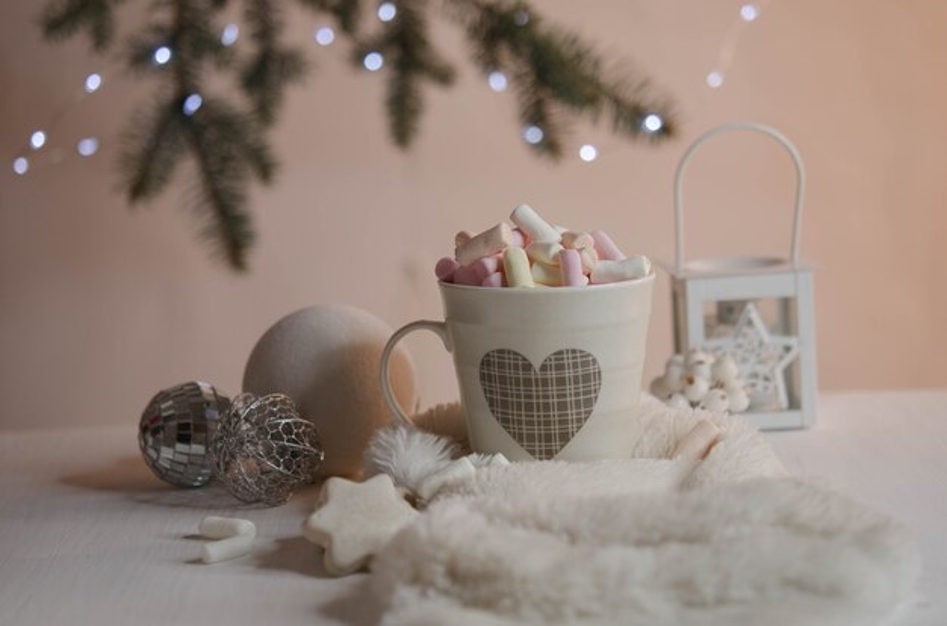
The real-world width of the white lantern is close to 0.075 meters.
The estimated width of the silver wire mesh ball ornament near x=265, y=449 is 0.049 meters.
A gripper closing on the beige ball ornament near x=332, y=377 needs an opening of about 0.070 meters.
End to end, the pile of marshmallows near x=537, y=256 spans about 0.093 meters.
From the camera's viewpoint, the farther of the pile of marshmallows near x=537, y=256 and the white lantern is the white lantern.
Physically, the white ceramic mug is about 0.112 meters in length.
